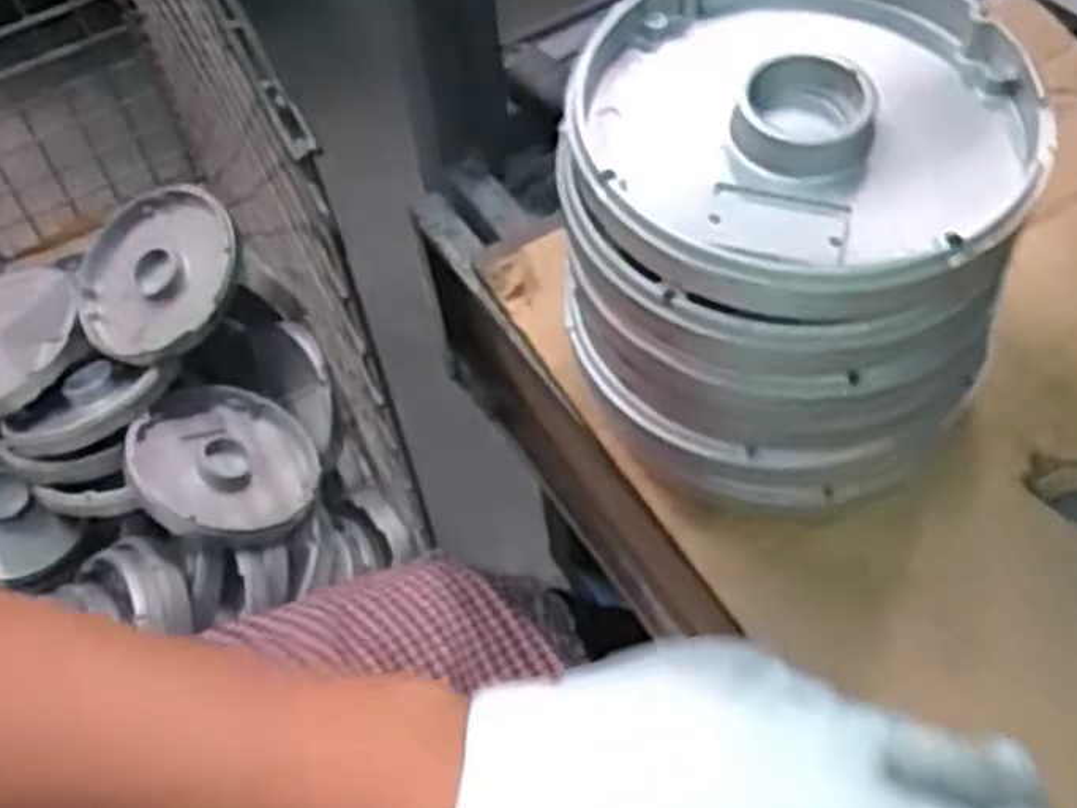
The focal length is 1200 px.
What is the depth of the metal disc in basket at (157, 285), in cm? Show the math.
Opposite edges: (158, 187), (157, 363)
Actual size ≈ 13.6 cm
Size in pixels = sqrt((158 - 157)^2 + (363 - 187)^2) = 176 px
Depth = focal length * actual size / size in pixels = 1200 * 13.6 / 176 = 92.7 cm
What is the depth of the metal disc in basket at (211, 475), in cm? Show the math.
Opposite edges: (124, 465), (321, 465)
Actual size ≈ 14.7 cm
Size in pixels = 321 - 124 = 197 px
Depth = focal length * actual size / size in pixels = 1200 * 14.7 / 197 = 89.5 cm
